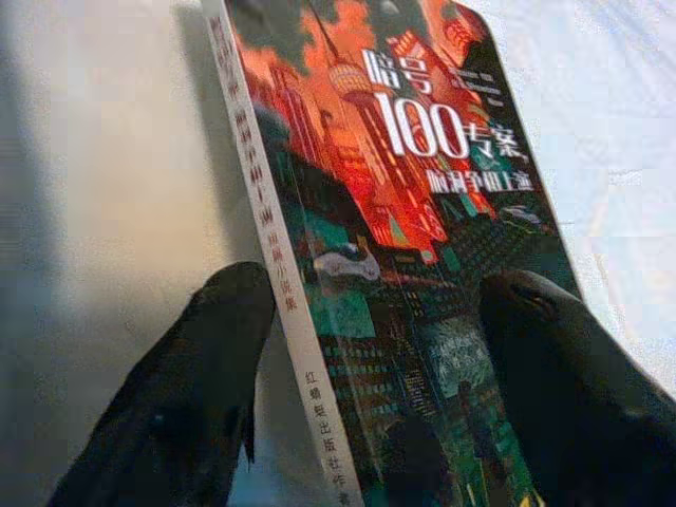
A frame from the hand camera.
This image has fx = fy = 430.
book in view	true
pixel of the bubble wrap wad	not in the image
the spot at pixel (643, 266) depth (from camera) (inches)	8.1
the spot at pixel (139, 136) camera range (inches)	5.0
